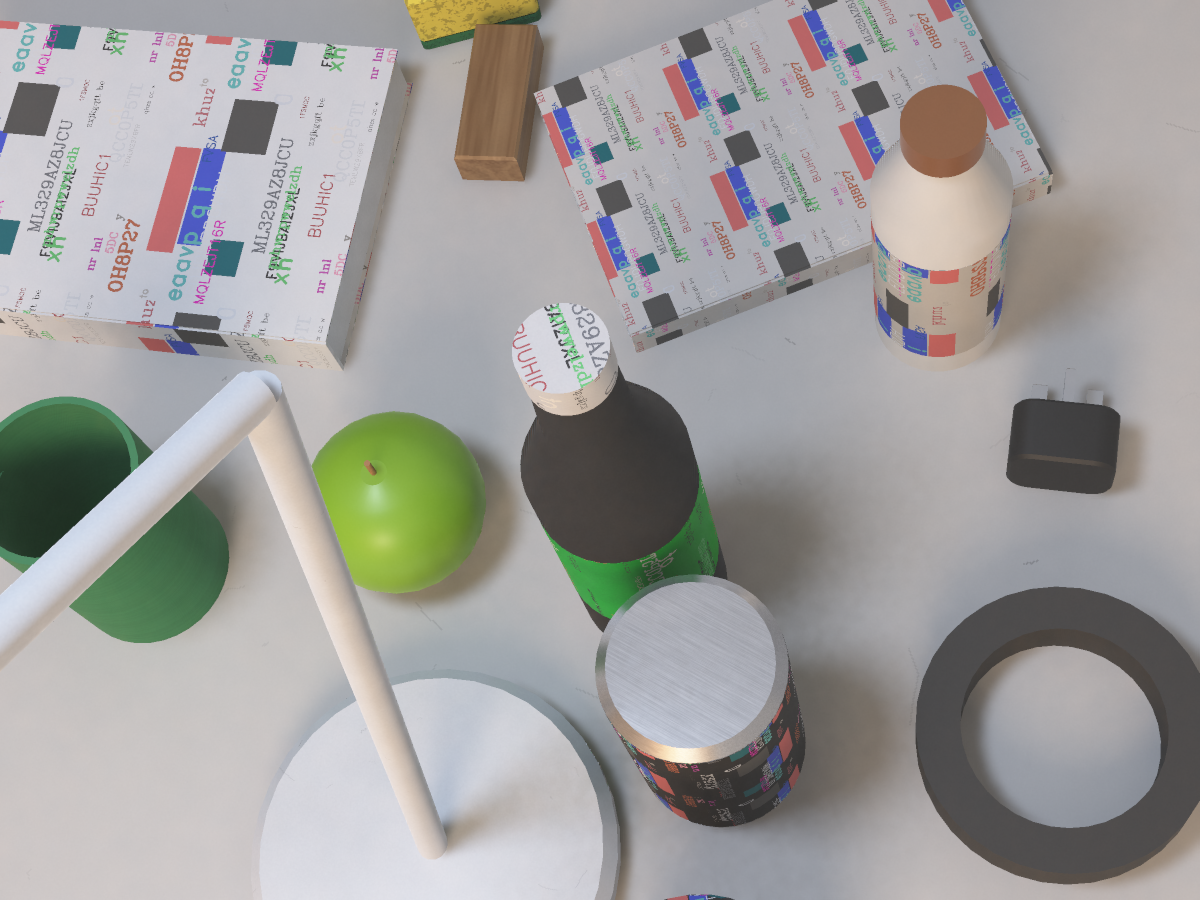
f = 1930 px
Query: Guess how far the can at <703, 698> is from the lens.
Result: ~0.647 m.
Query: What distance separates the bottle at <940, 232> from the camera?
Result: ~0.702 m.
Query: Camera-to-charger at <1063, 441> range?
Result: ~0.753 m.
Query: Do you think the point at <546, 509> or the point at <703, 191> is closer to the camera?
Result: The point at <546, 509>.
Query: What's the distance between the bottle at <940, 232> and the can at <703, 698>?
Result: ~0.193 m.
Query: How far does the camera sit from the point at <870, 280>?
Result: ~0.829 m.
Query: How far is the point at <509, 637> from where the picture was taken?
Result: ~0.793 m.
